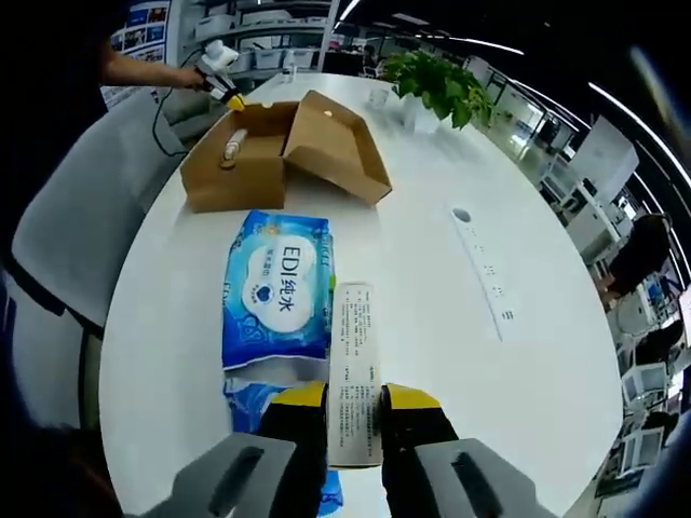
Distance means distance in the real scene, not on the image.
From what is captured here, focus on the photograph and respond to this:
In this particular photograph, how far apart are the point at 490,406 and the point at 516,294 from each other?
0.21 m

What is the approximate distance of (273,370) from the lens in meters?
0.21

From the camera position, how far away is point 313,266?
0.24 metres

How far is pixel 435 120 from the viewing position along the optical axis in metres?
0.59

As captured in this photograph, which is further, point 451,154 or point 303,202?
point 451,154

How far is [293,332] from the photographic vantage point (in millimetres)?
202

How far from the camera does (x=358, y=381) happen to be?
110 mm

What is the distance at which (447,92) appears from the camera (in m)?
0.42

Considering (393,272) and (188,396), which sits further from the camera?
(393,272)

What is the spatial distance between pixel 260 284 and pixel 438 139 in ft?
2.44

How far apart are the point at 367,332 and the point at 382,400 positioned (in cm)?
4.1

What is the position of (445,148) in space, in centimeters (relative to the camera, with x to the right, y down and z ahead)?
(28.6, -41.2, 60.3)

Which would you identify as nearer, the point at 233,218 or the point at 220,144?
the point at 233,218

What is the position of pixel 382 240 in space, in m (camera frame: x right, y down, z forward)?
(0.040, -0.054, 0.326)

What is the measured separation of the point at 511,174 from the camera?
67.2 centimetres

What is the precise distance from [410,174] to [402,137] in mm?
219

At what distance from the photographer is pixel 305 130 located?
1.059 feet

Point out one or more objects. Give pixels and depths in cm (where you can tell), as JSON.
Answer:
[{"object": "box", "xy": [275, 150], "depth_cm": 40.5}, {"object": "grey chair", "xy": [81, 215]}, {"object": "long white power strip", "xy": [484, 283], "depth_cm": 32.5}, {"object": "white printed label strip", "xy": [354, 356], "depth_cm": 11.9}, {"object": "wipes pack", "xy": [278, 287], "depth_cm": 21.9}]
